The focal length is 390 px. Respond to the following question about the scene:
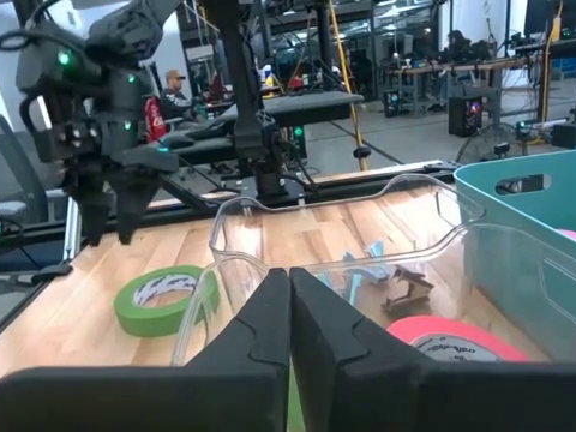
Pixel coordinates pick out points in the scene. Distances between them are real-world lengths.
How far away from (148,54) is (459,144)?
3.846 metres

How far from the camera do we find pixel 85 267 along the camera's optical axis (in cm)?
61.1

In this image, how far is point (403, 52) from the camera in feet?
16.127

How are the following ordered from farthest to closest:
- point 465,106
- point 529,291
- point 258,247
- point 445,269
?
1. point 465,106
2. point 258,247
3. point 445,269
4. point 529,291

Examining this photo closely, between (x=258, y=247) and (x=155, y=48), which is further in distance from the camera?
(x=258, y=247)

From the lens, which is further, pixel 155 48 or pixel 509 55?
pixel 509 55

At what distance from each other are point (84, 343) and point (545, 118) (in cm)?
439.9

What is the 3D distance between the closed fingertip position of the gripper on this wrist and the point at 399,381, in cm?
6.5

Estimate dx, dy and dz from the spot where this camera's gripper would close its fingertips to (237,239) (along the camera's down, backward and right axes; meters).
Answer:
(0.020, -0.535, -0.087)

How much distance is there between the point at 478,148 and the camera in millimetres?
3140

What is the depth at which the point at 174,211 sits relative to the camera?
770mm

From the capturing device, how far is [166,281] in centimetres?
49.3

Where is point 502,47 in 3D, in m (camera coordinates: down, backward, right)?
(-1.736, -4.203, 2.191)

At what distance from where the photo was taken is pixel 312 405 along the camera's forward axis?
79 mm

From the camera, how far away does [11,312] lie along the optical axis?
0.493 metres

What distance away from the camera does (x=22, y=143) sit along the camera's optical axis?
1.900 m

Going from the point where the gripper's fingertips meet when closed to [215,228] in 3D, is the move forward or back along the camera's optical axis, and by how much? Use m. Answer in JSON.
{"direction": "forward", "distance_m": 0.285}

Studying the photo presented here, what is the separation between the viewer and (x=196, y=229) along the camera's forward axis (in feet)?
2.329

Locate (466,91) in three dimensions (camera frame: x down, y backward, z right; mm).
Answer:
(-1344, -4392, 1914)

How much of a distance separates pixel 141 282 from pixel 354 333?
0.467 meters

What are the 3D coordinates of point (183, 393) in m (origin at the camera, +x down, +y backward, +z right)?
(0.016, -0.034, -0.009)

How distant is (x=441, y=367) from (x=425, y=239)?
1.814 feet

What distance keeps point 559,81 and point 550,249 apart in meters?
4.712

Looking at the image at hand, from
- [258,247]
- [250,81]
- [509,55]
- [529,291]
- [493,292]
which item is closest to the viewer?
[529,291]

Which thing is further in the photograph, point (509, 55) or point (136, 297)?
point (509, 55)

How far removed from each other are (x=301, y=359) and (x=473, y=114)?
4.796 m

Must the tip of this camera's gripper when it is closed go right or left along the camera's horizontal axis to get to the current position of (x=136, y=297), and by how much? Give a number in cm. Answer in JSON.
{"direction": "left", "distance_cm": 18.4}
